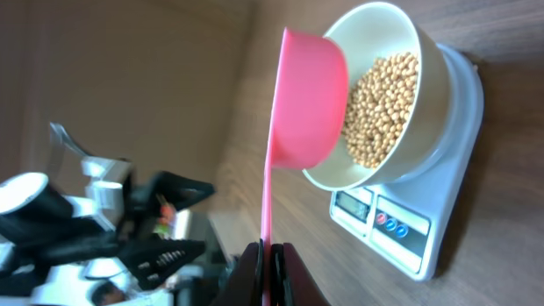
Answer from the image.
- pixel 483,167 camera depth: 23 cm
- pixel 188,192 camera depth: 39 cm
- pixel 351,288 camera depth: 35 cm
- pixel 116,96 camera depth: 89 cm
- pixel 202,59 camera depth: 94 cm
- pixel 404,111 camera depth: 25 cm
